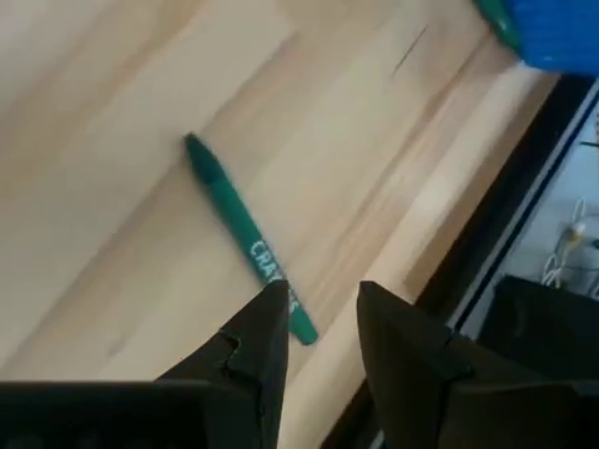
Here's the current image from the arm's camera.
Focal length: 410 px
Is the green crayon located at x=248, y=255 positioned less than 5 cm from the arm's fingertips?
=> Yes
